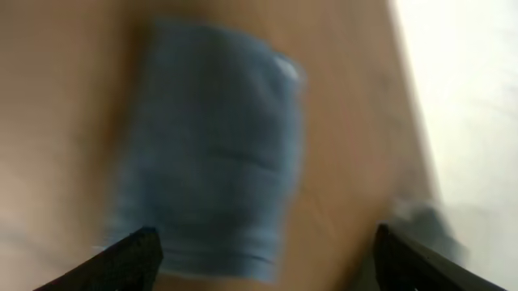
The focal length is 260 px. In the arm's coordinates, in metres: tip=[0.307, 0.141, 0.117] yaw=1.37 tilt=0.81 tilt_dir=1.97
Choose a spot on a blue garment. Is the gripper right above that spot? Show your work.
Blue garment: pixel (209, 170)
Going straight down, the gripper lands at: (143, 185)
Offset right in the image ≈ 0.054 m
Offset up in the image ≈ 0.007 m
Image right, in the arm's axes = (cos(yaw), sin(yaw)) = (cos(1.37), sin(1.37)) = (0.199, 0.980)
Image up, in the arm's axes = (-sin(yaw), cos(yaw)) = (-0.980, 0.199)
Move = offset right * image right + offset up * image up = 0.054 * (0.199, 0.980) + 0.007 * (-0.980, 0.199) = (0.004, 0.054) m
New position = tip + move = (0.307, 0.141) + (0.004, 0.054) = (0.311, 0.195) m
Distance to move = sqrt(0.004^2 + 0.054^2) = 0.054 m
Lined up (within 0.02 m)? 0.054 >= 0.02, so no
